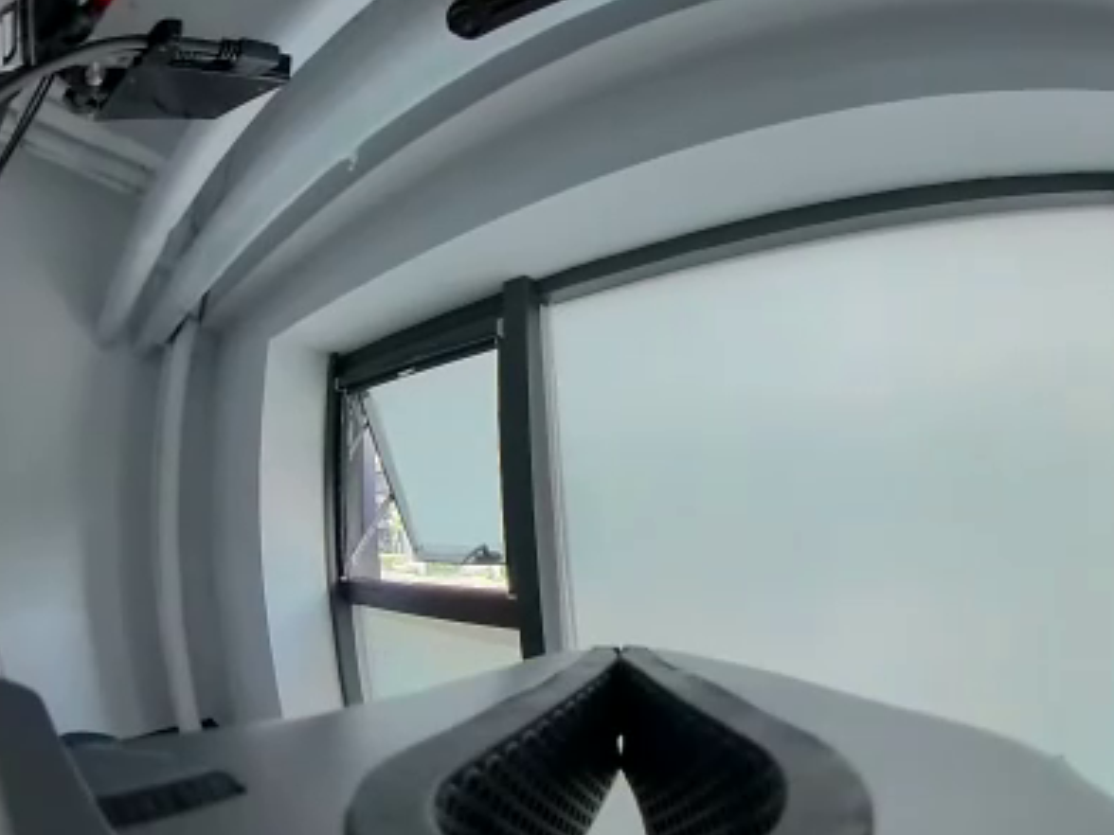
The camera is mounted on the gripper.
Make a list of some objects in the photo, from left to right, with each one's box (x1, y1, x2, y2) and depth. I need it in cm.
1. black strip: [324, 372, 364, 704], 139.7 cm
2. black framed window: [327, 287, 548, 702], 150.9 cm
3. black strip: [332, 295, 500, 392], 119.4 cm
4. black strip: [335, 579, 520, 628], 107.4 cm
5. black strip: [497, 278, 560, 659], 102.0 cm

